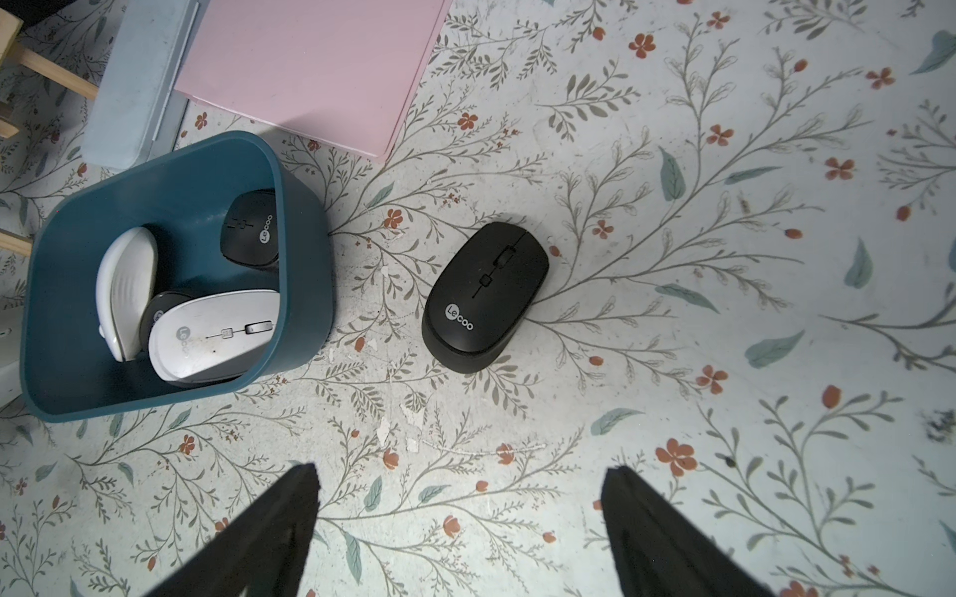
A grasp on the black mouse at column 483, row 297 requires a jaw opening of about six centimetres.
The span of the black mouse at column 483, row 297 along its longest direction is ten centimetres.
